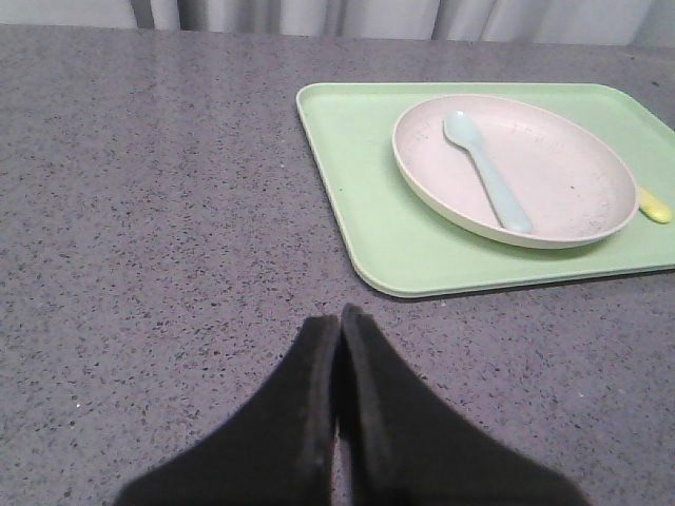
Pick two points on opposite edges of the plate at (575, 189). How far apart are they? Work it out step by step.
Real span ≈ 19.1 cm
Edge pixels: (393, 132), (633, 212)
Span in pixels = √((633 − 393)² + (212 − 132)²) = 253 px
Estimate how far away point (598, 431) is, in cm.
28.4
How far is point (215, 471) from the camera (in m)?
0.062
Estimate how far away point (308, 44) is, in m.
0.599
